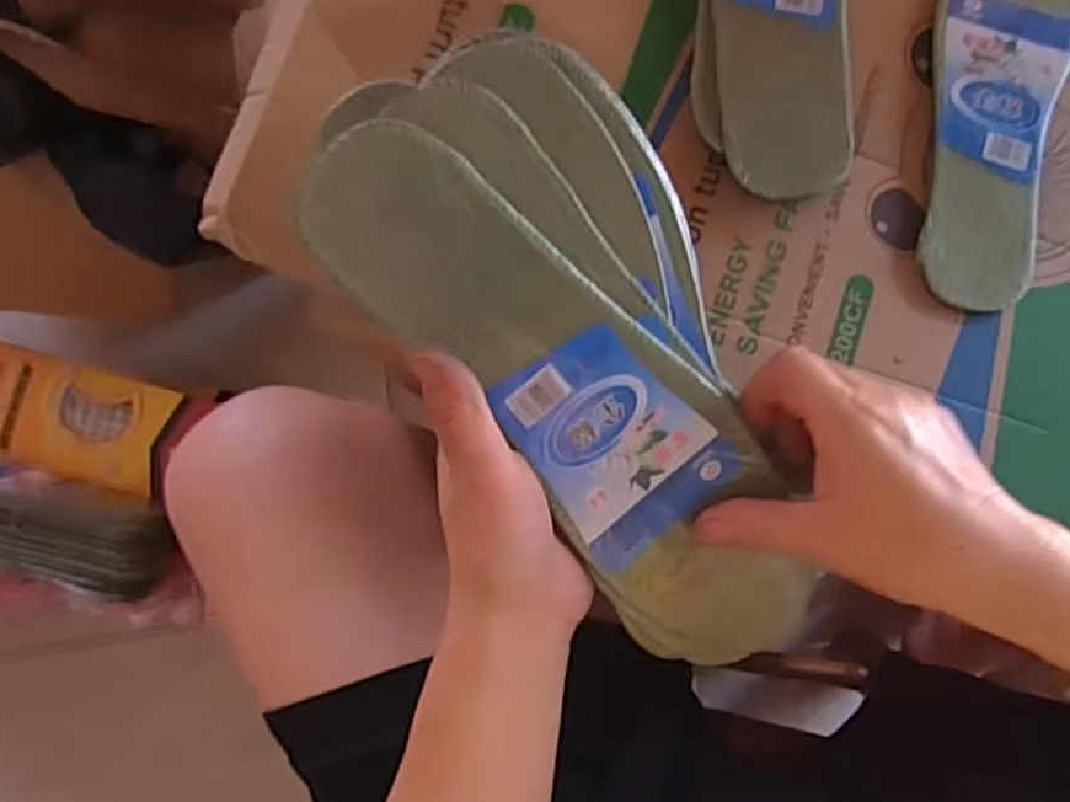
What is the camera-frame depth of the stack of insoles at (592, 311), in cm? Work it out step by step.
Opposite edges: (360, 87), (815, 621)
Actual span parallel to the image plane ≈ 28.7 cm
Apparent span = √((815 − 360)² + (621 − 87)²) = 702 px
Focal length ≈ 800 px
Distance from the camera = focal length × actual span ÷ apparent span = 800 × 28.7 ÷ 702 = 32.7 cm
